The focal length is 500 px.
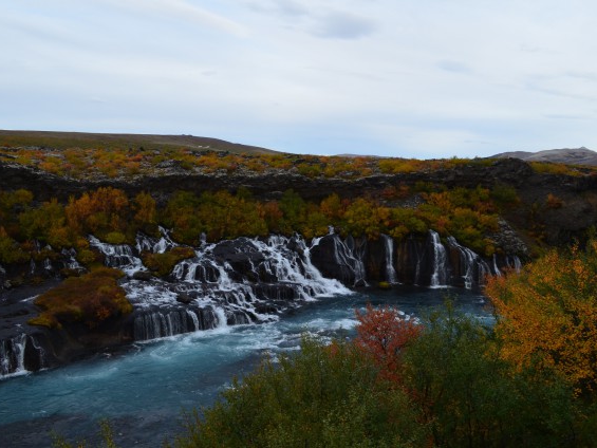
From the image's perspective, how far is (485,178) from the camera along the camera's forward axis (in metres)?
75.4

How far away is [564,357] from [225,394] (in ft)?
49.7

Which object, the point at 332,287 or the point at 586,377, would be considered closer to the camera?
the point at 586,377

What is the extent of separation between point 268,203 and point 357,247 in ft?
45.3

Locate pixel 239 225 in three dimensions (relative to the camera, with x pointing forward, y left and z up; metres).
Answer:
(61.70, 7.28, -0.20)

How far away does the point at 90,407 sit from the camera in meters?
28.5

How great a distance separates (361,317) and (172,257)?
2797 centimetres

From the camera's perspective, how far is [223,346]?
38645 millimetres

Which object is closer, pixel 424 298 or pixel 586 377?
pixel 586 377

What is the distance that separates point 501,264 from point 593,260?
34.3m

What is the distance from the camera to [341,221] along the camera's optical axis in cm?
6561

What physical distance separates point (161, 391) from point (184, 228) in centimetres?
3113

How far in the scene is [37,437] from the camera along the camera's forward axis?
25.3m

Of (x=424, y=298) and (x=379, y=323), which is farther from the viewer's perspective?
(x=424, y=298)

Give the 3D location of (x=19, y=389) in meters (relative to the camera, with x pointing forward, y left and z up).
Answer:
(30.90, 17.24, -10.22)

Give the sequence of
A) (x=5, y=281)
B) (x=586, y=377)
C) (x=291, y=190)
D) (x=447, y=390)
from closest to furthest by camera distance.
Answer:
1. (x=447, y=390)
2. (x=586, y=377)
3. (x=5, y=281)
4. (x=291, y=190)

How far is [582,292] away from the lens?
2551 cm

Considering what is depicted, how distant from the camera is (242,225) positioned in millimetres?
61638

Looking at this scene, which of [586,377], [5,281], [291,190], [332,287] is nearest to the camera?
[586,377]

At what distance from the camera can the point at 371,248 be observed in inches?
2413

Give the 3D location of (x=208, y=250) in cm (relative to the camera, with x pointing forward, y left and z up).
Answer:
(5683, 1018, -305)

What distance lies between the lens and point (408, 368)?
2110 centimetres

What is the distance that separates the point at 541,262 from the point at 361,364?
2774cm
